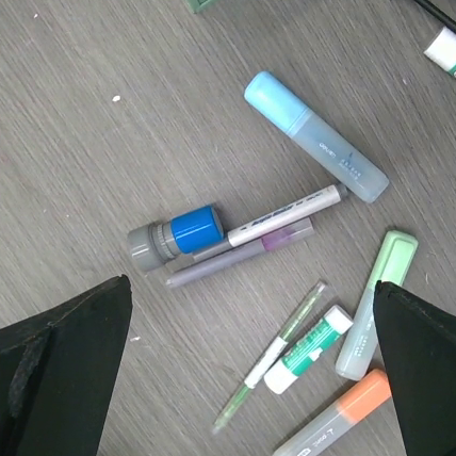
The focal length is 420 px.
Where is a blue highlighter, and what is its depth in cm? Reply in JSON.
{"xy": [315, 139], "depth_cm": 28.5}
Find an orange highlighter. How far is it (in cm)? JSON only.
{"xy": [331, 423], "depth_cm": 32.3}
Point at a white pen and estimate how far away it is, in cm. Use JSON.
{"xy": [283, 212], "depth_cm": 30.2}
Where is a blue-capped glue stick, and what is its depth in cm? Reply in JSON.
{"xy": [174, 234], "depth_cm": 29.1}
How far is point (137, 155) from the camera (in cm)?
31.0
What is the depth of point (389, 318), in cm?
13.1
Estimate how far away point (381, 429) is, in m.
0.338
